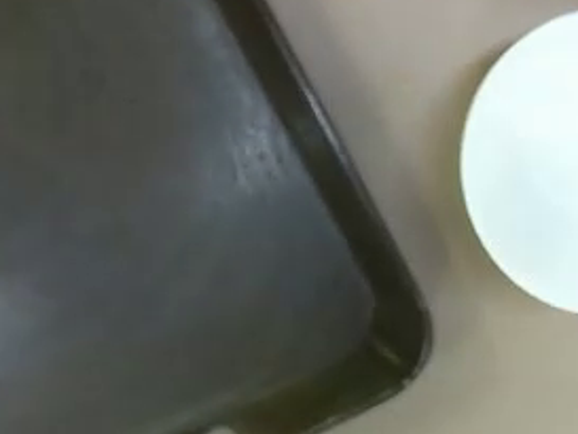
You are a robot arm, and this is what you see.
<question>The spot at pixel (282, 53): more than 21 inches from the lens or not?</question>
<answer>No.</answer>
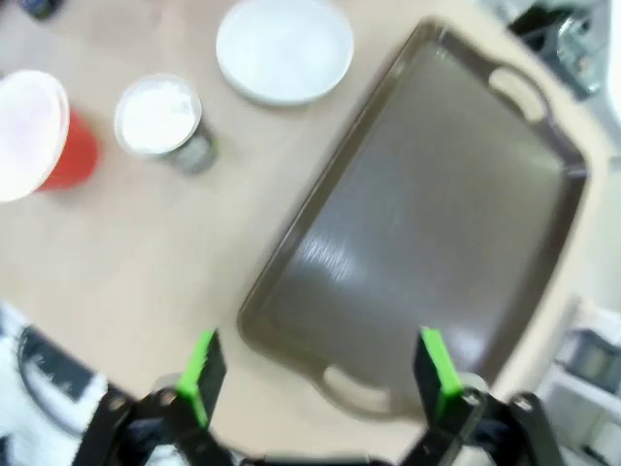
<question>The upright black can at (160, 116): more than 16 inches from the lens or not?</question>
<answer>No.</answer>
